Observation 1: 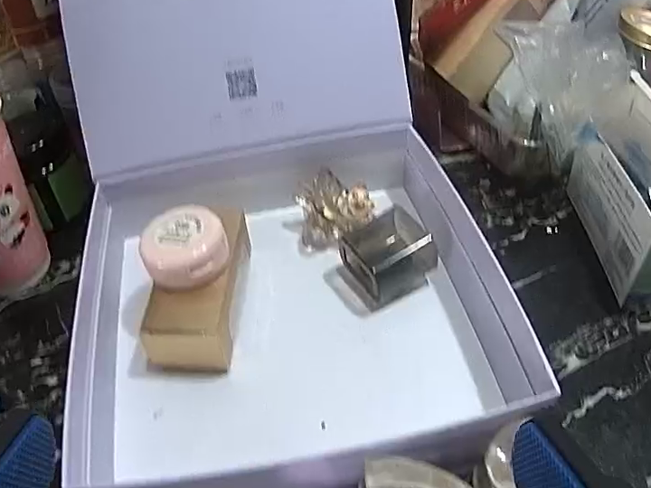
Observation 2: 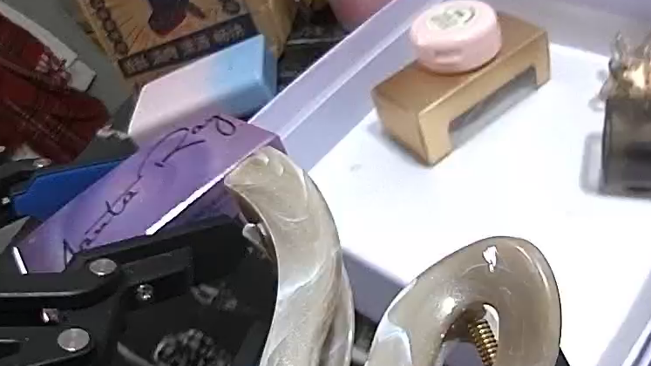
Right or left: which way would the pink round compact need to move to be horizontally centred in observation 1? Right.
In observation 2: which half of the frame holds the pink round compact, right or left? Right.
